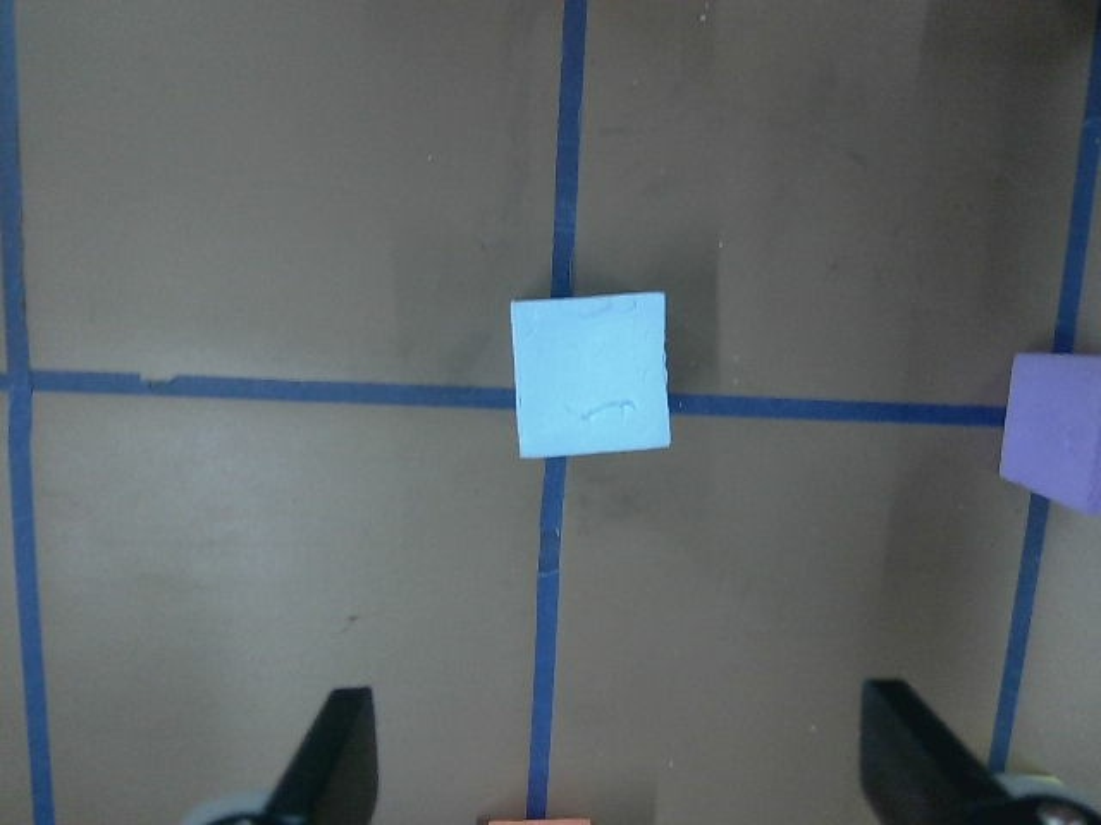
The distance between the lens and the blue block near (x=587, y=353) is 0.310 m.
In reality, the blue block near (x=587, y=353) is 0.058 m wide.
